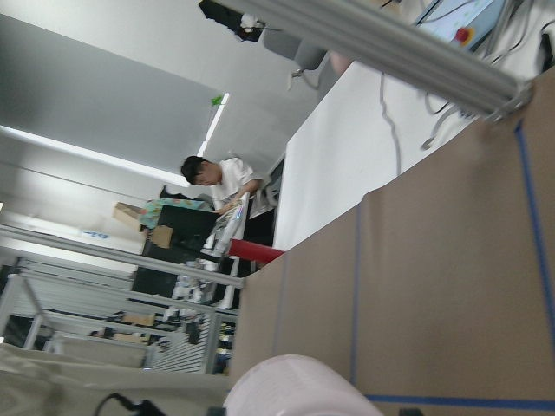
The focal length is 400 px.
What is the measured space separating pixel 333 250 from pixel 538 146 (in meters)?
0.450

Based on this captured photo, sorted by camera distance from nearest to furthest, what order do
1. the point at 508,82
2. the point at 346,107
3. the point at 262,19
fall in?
the point at 262,19 → the point at 508,82 → the point at 346,107

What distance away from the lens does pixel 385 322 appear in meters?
0.650

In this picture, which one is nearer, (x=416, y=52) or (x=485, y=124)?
(x=416, y=52)

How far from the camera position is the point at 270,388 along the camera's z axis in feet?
0.467

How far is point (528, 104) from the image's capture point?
51.8 centimetres

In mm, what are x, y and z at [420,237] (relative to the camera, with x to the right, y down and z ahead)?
(226, 50, 641)

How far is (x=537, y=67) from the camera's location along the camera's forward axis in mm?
570

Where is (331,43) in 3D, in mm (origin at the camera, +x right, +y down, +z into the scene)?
(57, -174, 429)

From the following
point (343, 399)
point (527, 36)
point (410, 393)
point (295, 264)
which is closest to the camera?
point (343, 399)

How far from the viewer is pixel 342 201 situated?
1.072 m

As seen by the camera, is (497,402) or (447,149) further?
(447,149)

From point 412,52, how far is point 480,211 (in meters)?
0.248

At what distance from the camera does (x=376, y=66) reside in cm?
45.4

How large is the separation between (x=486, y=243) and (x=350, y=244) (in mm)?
311

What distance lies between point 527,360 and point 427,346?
0.475 feet

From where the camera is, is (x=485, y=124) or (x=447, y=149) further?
(x=447, y=149)

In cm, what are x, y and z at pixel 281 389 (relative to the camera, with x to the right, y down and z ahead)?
(0.1, 6.3, 13.8)

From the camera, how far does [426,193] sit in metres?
0.659

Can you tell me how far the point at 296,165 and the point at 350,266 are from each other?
0.713m

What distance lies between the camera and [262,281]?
1.159 m

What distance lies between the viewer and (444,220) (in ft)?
1.986

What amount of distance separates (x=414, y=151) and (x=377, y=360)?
43.9cm
